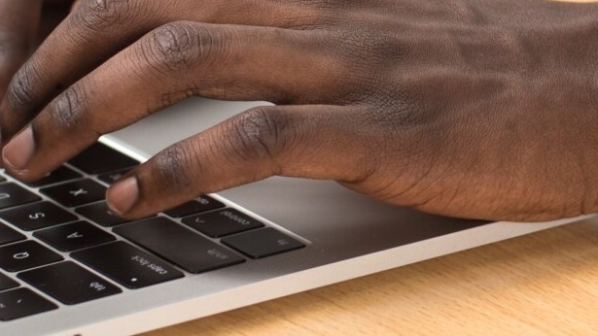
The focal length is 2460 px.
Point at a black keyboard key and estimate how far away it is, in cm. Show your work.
Location: (179, 245)
Edge pixels: (121, 227), (240, 261)
Apparent size = √((240 - 121)² + (261 - 227)²) = 124 px
True size ≈ 3.2 cm
Distance from the camera = focal length × true size / apparent size = 2460 × 3.2 / 124 = 63.5 cm
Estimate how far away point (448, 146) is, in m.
0.636
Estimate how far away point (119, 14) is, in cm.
64.6
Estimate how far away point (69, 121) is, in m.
0.631
